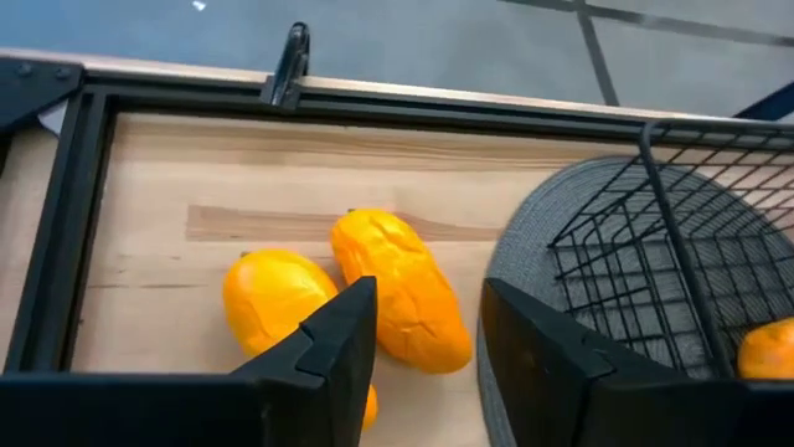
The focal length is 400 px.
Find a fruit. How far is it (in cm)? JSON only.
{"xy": [381, 250], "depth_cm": 23.5}
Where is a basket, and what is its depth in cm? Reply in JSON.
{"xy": [692, 186], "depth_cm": 37.3}
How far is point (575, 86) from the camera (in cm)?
163.3
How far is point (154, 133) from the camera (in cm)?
27.4
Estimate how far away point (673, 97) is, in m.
1.758
